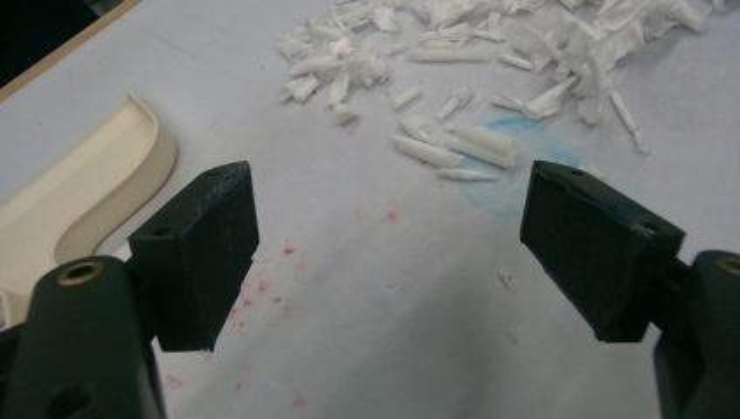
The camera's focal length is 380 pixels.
The z-distance from the camera to pixel <241, 196> is 0.100m.
The z-distance from the camera to pixel <658, 86> is 0.154m.
The z-distance from the camera to pixel <496, 206> is 0.145m.
The z-distance from the camera to pixel <411, 236> is 0.148m.
The z-distance from the camera to pixel <187, 110> is 0.237m.
